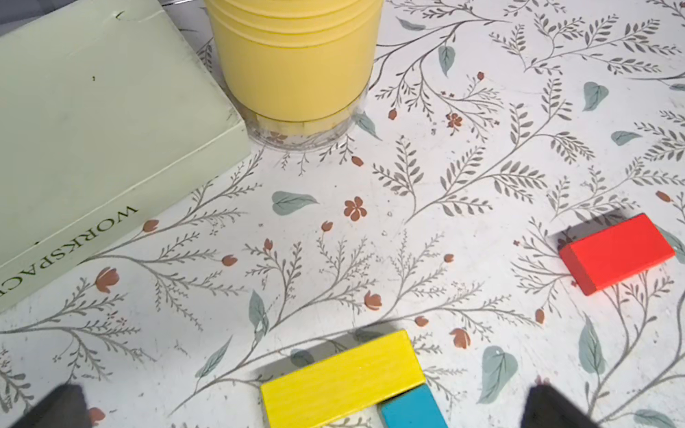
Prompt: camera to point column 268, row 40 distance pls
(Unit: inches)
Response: 9.3in

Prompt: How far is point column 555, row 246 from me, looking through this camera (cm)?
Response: 32.8cm

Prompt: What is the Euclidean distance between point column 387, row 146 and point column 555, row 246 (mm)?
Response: 129mm

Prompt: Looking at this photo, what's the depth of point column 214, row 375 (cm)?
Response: 28.4cm

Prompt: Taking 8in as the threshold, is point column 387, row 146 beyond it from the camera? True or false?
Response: True

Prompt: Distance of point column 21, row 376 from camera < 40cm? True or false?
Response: True

